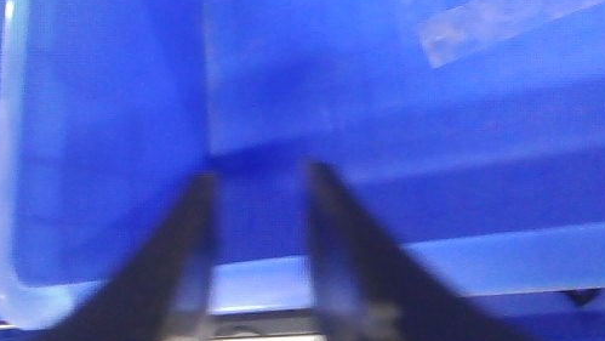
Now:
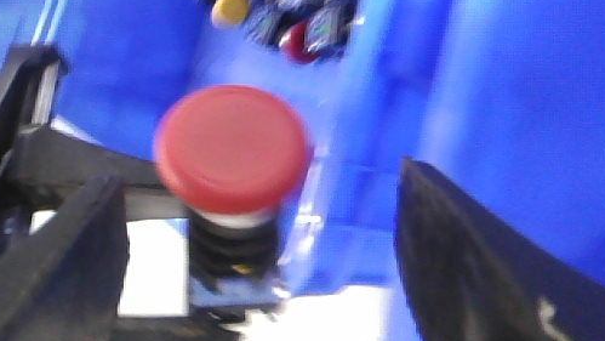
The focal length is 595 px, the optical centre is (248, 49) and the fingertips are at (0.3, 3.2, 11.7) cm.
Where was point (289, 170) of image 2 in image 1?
out of view
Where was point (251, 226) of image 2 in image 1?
out of view
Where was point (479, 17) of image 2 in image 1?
[17, 19]
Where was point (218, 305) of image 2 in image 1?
out of view
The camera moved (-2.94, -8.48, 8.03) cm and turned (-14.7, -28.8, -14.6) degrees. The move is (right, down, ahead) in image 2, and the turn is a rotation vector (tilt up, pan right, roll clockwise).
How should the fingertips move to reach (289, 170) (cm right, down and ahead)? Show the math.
In image 1: out of view, so can't triangulate
Depth by eye ≈ 14.6 cm
Right of the camera = (x − centre x) × depth ÷ focal length = (289 − 248) × 14.6 ÷ 595 = 1.0 cm
Down from the camera = (y − centre y) × depth ÷ focal length = (170 − 49) × 14.6 ÷ 595 = 3.0 cm
Offset = (right, down, depth) − fingertips = (1.0, 3.0, 14.6) − (0.3, 3.2, 11.7) = (0.7, -0.2, 2.9) cm
Would closing now pinch that exact spot? no
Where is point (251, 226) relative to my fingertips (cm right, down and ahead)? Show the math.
In image 1: out of view, so can't triangulate
Depth by eye ≈ 15.1 cm
Right of the camera = (x − centre x) × depth ÷ focal length = (251 − 248) × 15.1 ÷ 595 = 0.1 cm
Down from the camera = (y − centre y) × depth ÷ focal length = (226 − 49) × 15.1 ÷ 595 = 4.5 cm
Offset = (right, down, depth) − fingertips = (0.1, 4.5, 15.1) − (0.3, 3.2, 11.7) = (-0.2, 1.3, 3.4) cm
Would closing now pinch that exact spot? no
